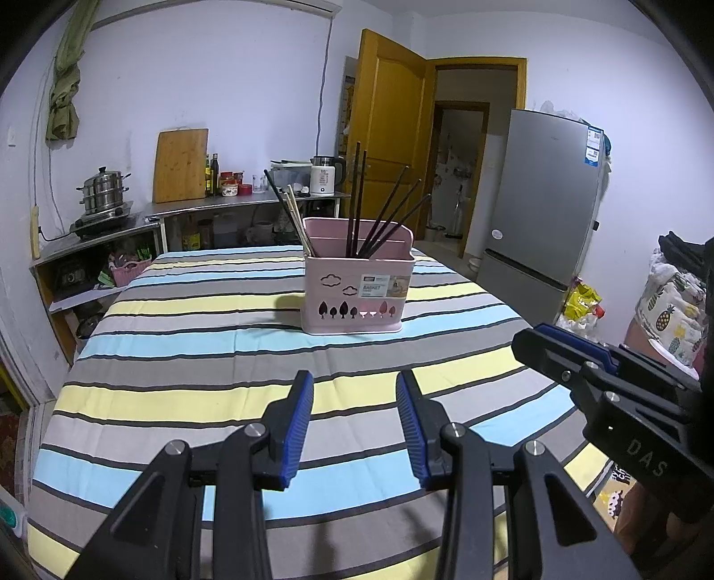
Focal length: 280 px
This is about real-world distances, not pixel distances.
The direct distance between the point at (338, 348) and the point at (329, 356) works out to 1.8 centimeters.
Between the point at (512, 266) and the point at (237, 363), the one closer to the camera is the point at (237, 363).
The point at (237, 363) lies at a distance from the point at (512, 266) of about 128.8 centimeters.
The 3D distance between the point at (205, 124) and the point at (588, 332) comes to 243.4 centimeters.
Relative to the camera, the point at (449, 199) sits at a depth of 379.4 centimeters.
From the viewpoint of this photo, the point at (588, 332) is 103.3 centimeters away.
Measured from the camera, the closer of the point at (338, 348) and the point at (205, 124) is the point at (338, 348).
